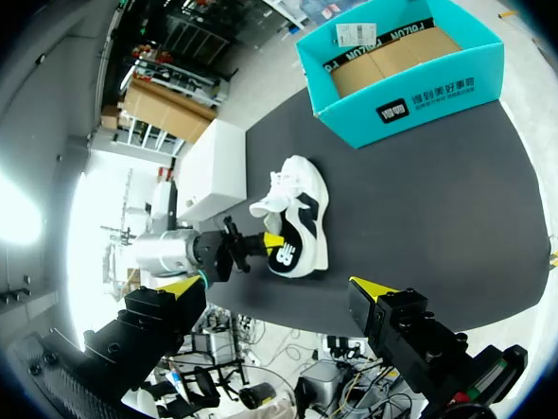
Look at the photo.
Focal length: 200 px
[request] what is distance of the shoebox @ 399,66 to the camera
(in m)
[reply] 0.329 m
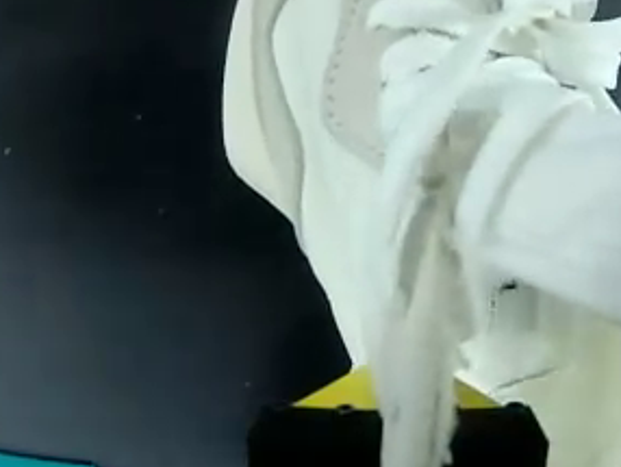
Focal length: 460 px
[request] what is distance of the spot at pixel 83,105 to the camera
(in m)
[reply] 0.174 m
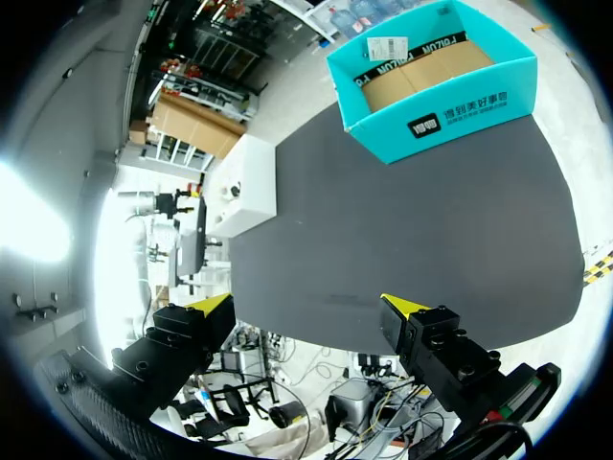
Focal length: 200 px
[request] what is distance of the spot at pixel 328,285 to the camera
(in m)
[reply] 0.490 m
